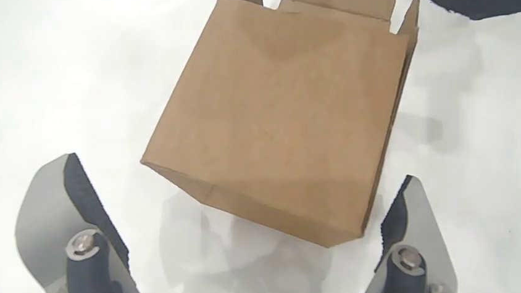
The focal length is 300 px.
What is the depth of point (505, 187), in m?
0.167
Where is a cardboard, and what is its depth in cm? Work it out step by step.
Location: (276, 123)
Opposite edges: (187, 63), (391, 125)
Span in the image = √((391 − 187)² + (125 − 63)²) = 213 px
Real span ≈ 7.9 cm
Distance from the camera = focal length × real span ÷ span in the image = 300 × 7.9 ÷ 213 = 11.1 cm
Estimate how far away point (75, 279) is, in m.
0.068
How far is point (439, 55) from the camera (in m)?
0.199
